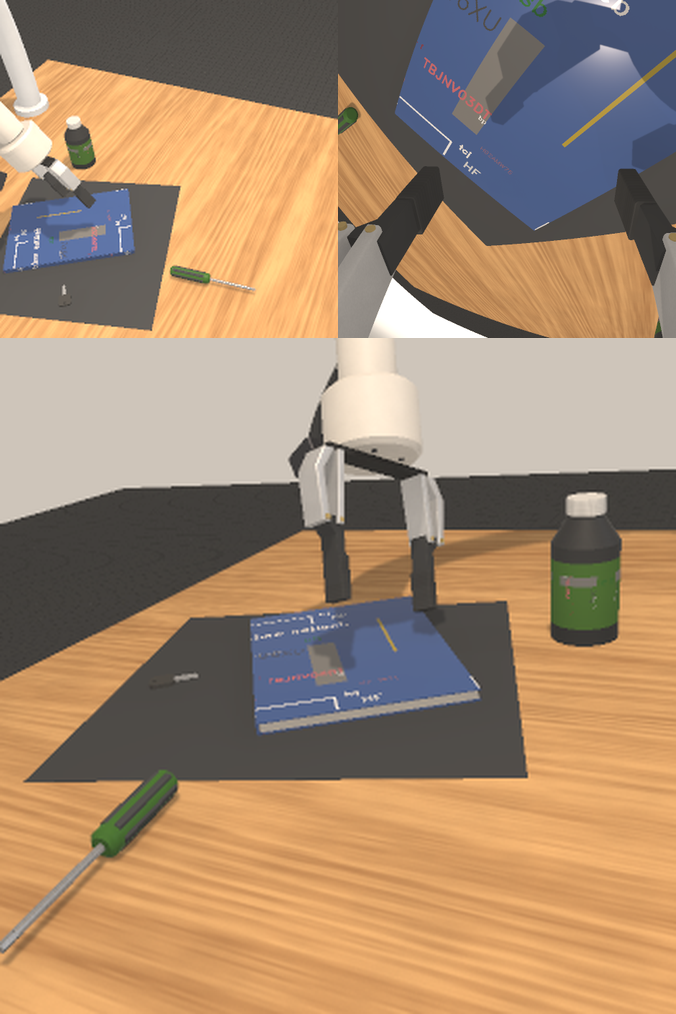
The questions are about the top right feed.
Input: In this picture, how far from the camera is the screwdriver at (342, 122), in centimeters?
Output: 29.0 cm
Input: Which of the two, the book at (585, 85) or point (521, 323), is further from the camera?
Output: point (521, 323)
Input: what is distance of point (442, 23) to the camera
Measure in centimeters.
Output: 15.9 cm
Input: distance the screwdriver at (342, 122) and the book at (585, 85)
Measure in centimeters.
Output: 27.2 cm
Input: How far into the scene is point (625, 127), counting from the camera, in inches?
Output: 5.8 in
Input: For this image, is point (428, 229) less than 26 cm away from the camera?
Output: no
